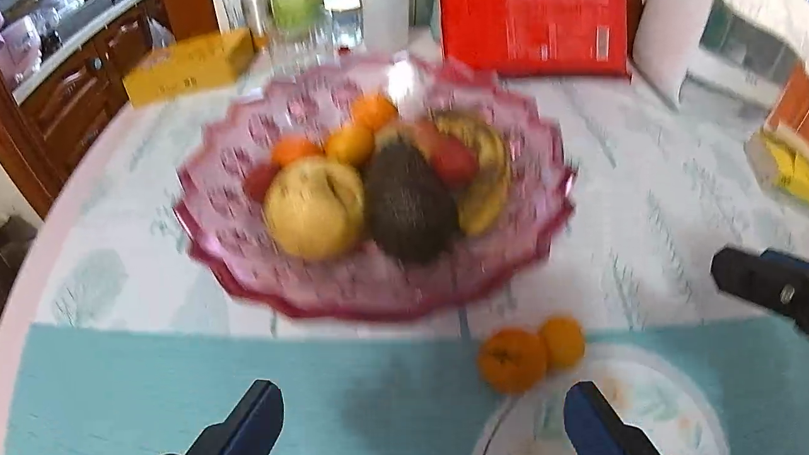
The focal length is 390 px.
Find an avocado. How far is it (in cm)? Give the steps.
Position in the image: (412, 222)
Edges: (371, 163), (441, 253)
Size in the image = sqrt((441 - 371)^2 + (253 - 163)^2) = 114 px
True size ≈ 7.1 cm
Distance = focal length * true size / size in the image = 390 * 7.1 / 114 = 24.3 cm
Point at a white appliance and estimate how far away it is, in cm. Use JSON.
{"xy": [699, 37], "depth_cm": 32.6}
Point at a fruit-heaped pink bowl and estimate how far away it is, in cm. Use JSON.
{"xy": [363, 284], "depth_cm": 23.7}
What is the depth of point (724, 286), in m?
0.114
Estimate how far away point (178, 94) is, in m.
0.413
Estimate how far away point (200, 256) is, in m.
0.193
